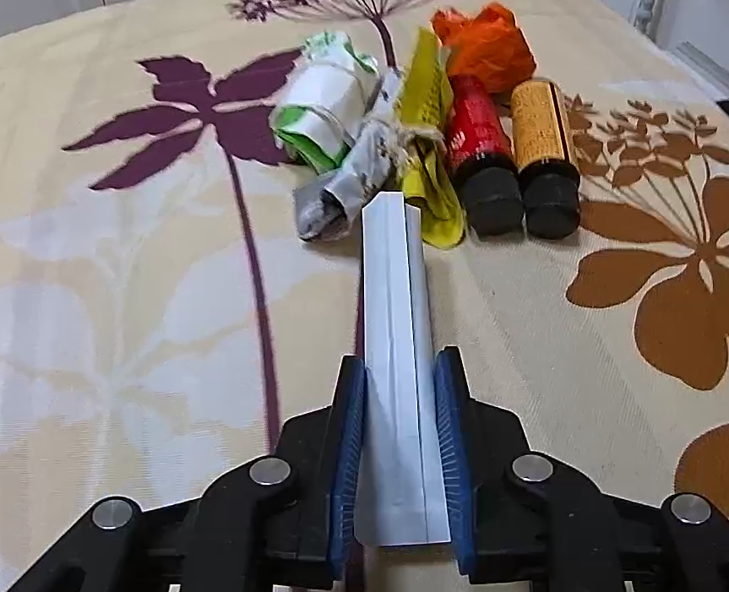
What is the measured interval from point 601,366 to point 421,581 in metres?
0.082

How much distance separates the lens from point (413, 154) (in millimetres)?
166

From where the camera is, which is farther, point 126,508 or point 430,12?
point 430,12

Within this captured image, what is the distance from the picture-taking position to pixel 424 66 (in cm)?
17.8

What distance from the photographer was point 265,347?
15.1cm

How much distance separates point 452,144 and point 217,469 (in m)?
0.132

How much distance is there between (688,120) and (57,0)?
3.638 ft

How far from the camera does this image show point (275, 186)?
0.626 feet

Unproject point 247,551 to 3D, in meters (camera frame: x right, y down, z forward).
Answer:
(-0.017, 0.036, 0.066)

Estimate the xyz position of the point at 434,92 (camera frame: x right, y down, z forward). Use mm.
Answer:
(25, -75, 179)

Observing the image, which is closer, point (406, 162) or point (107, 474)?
point (107, 474)

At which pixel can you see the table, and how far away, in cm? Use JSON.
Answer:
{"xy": [55, 267], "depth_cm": 16.8}

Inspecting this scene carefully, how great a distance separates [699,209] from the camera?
7.13 inches

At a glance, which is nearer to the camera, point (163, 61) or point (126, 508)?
point (126, 508)

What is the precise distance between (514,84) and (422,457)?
0.169 m

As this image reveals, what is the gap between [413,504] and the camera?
0.106 meters

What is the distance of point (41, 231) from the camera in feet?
0.583

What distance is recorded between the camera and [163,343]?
151 mm
